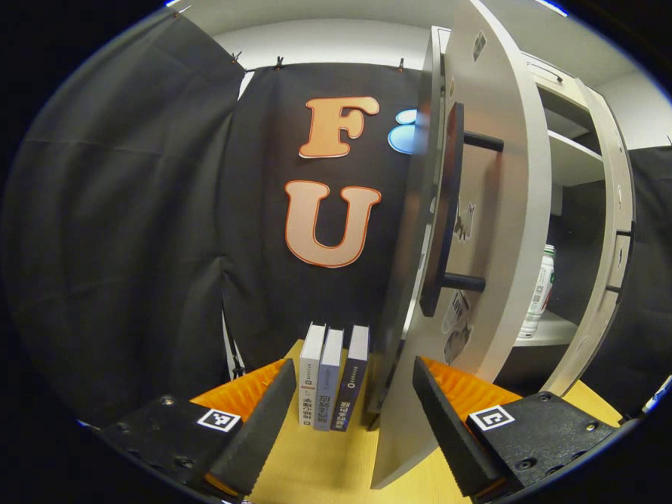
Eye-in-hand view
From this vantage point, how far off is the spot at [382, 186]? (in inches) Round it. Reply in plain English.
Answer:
The estimated depth of the spot at [382, 186] from the camera is 29 inches.
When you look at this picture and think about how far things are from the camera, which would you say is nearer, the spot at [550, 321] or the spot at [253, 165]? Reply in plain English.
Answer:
Measured from the camera, the closer of the spot at [550, 321] and the spot at [253, 165] is the spot at [550, 321].
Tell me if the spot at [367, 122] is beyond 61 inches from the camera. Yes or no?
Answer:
no
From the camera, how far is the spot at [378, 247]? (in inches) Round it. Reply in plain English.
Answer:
The estimated depth of the spot at [378, 247] from the camera is 30 inches.
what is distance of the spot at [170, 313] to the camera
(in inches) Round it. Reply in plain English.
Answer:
The spot at [170, 313] is at a depth of 24 inches.
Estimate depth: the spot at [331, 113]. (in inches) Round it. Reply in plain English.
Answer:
From the lens, the spot at [331, 113] is about 29 inches away.
